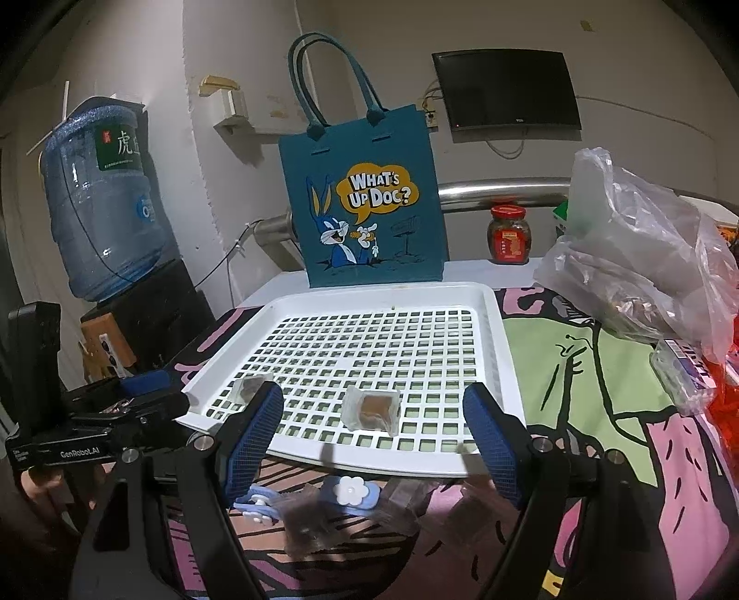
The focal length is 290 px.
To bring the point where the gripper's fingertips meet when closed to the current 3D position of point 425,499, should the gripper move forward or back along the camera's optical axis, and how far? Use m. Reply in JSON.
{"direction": "forward", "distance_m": 0.028}

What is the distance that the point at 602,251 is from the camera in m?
0.262

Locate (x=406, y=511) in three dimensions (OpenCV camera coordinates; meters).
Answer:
(0.021, 0.124, 0.141)

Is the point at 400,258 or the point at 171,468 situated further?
the point at 400,258

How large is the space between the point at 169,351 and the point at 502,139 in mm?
1748

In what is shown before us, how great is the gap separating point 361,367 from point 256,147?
0.670 metres

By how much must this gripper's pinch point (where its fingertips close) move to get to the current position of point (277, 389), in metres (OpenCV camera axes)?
(-0.039, -0.004, -0.021)

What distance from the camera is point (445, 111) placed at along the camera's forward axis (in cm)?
127.6

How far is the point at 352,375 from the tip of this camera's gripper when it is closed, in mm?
156

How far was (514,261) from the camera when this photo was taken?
0.468 metres

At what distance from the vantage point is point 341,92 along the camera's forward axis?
118.3cm

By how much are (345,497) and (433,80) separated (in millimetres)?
1799

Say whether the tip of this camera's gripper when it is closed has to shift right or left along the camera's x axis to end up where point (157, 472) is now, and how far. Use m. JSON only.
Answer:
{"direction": "left", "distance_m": 0.066}

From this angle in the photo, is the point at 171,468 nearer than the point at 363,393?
Yes

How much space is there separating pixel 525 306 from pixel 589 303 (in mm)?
89

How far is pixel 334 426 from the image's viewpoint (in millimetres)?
220

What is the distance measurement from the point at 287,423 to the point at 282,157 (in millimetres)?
441

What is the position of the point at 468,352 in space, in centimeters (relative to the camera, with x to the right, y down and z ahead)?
(9.8, 4.4, 27.3)

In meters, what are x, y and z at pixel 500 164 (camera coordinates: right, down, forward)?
(0.737, -0.825, 1.340)

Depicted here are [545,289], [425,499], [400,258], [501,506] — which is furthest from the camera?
[400,258]

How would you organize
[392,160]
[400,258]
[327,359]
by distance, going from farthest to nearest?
1. [400,258]
2. [392,160]
3. [327,359]

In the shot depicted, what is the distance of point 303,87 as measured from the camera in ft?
1.237

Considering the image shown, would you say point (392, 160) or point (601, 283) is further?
point (392, 160)

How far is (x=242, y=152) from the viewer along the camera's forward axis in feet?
1.896

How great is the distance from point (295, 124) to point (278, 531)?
41.00 inches

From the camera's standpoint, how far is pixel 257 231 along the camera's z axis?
639mm

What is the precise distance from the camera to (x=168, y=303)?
488 millimetres
